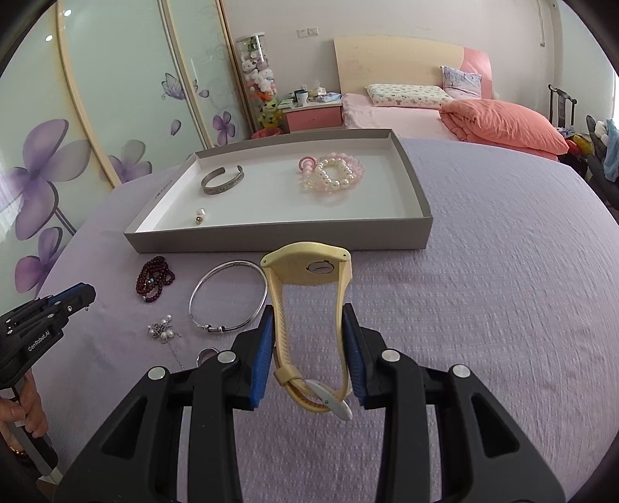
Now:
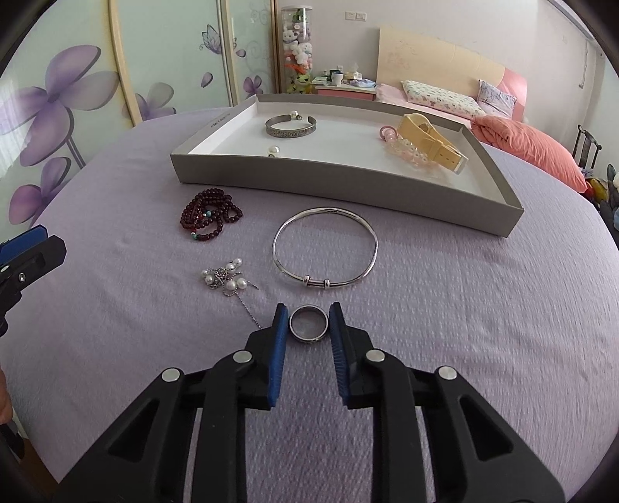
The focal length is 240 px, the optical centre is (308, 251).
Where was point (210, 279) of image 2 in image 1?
[152, 332]
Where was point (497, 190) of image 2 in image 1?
[415, 199]
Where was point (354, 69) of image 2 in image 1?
[316, 85]
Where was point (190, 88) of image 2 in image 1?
[160, 139]
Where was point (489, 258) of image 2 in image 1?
[396, 279]
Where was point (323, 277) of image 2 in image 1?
[220, 324]
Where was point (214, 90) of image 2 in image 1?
[185, 135]
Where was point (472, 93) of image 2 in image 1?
[437, 82]
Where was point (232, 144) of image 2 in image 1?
[175, 211]
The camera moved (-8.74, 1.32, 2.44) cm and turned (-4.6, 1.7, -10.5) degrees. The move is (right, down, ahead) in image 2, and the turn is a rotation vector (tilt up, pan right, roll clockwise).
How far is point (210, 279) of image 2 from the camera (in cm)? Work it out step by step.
In image 1: (152, 332)
Lens distortion: too large to triangulate
Estimated depth ≈ 13.9 cm
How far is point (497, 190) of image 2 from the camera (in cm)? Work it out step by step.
In image 1: (415, 199)
Lens distortion: too large to triangulate
Estimated depth ≈ 18.0 cm
